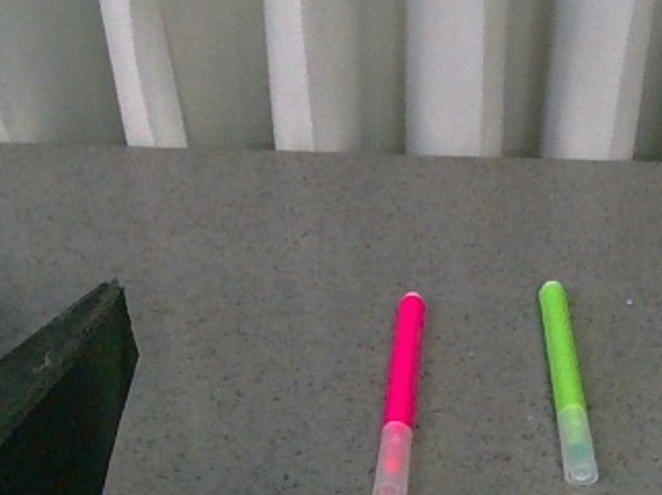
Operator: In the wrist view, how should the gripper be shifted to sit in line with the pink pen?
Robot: Left by 0.1 centimetres, then down by 25.9 centimetres
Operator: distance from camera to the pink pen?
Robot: 43.4 centimetres
